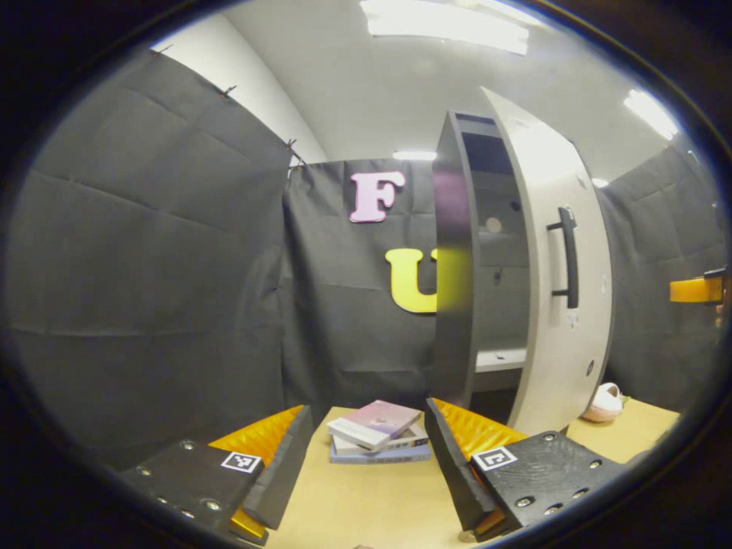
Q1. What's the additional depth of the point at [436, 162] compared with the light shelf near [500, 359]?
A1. 25.2cm

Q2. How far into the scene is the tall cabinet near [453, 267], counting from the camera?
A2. 55.9cm

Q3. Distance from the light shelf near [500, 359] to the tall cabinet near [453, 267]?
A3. 26.8cm

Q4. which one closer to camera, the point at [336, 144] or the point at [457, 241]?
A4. the point at [457, 241]

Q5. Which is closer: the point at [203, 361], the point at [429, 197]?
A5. the point at [203, 361]

